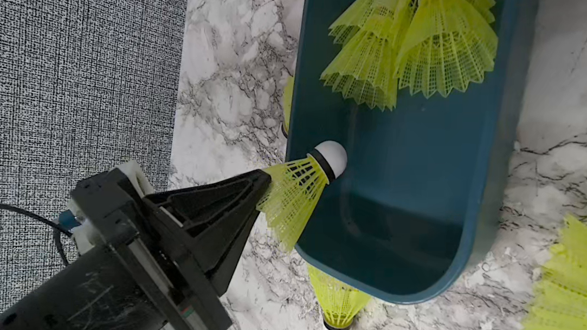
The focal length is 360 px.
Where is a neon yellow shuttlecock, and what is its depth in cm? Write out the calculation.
Pixel: (300, 179)
Opposite edges: (267, 224), (322, 142)
Size in pixels = √((322 - 267)² + (224 - 142)²) = 99 px
True size ≈ 6.9 cm
Depth = focal length × true size / size in pixels = 360 × 6.9 / 99 = 25.1 cm
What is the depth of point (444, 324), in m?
0.268
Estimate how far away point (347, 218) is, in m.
0.331
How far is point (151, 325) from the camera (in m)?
0.187
